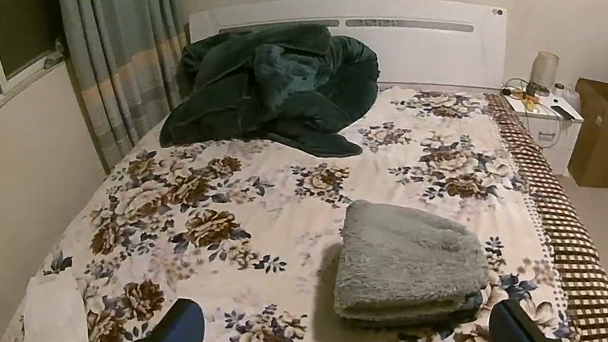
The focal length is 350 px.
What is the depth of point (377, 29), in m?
1.839
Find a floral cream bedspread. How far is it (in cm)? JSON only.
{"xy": [206, 212], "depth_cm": 110.8}
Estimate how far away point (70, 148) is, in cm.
127.6
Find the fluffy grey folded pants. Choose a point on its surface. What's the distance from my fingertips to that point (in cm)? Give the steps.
Where the fingertips would meet: pixel (343, 289), depth: about 13.1 cm
Fluffy grey folded pants: pixel (407, 262), depth: about 70.6 cm
Ahead = object depth - fingertip depth = 70.6 - 13.1 = 57.5 cm
Right of the fingertips: about 13.4 cm
Down from the fingertips: about 9.7 cm
Total distance = sqrt(ahead^2 + right^2 + down^2) = sqrt(57.5^2 + 13.4^2 + 9.7^2) = 59.8 cm
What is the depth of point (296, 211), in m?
1.110
